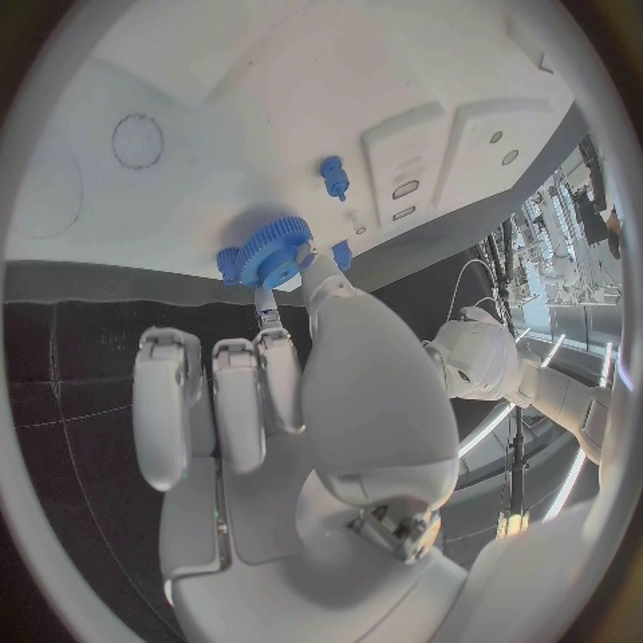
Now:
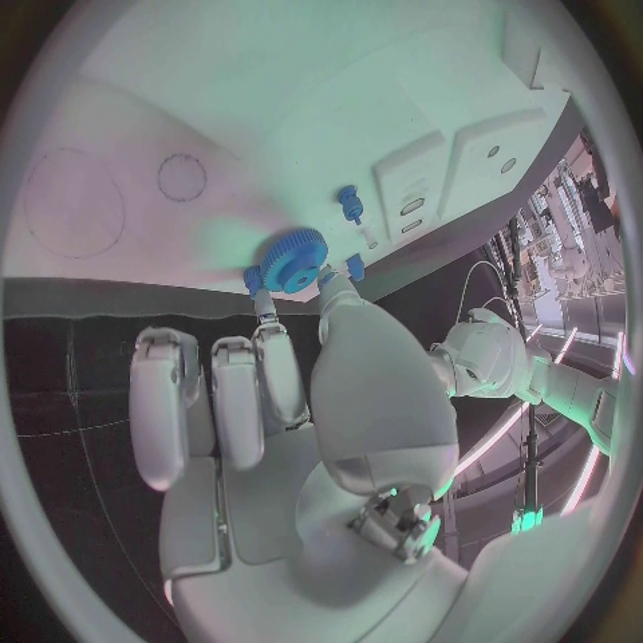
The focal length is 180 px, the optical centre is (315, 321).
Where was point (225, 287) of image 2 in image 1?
[197, 270]
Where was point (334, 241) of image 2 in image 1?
[317, 224]
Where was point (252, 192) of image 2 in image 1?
[218, 157]
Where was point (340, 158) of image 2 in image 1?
[322, 120]
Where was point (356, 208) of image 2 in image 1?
[341, 181]
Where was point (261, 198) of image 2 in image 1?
[229, 166]
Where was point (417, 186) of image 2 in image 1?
[412, 165]
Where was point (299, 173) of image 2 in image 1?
[272, 135]
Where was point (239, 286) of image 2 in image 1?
[211, 269]
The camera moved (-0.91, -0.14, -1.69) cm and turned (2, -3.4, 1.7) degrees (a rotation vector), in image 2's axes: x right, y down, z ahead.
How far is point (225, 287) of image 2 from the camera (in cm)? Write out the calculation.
Same point in image 1: (197, 270)
Lens distortion: too large to triangulate
Estimated depth ≈ 16.9 cm
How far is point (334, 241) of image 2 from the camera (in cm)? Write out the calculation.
Same point in image 1: (317, 224)
Lens distortion: too large to triangulate
Estimated depth ≈ 16.9 cm
